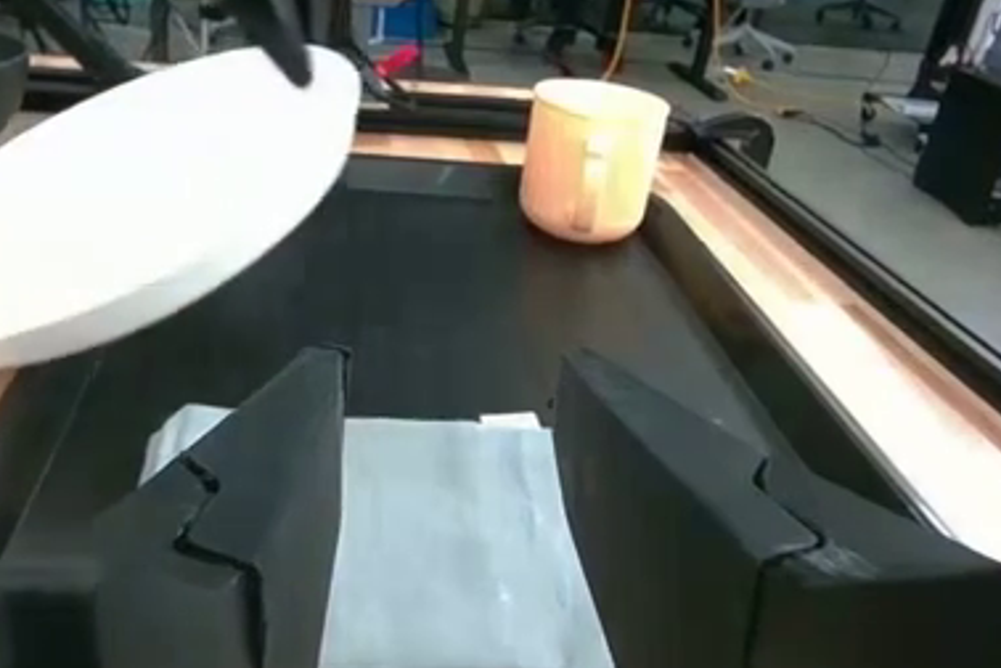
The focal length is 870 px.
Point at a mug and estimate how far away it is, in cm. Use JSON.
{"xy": [597, 120], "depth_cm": 52.2}
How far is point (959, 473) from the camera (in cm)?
37.8
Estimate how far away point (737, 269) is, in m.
0.557
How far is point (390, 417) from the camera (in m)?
0.381
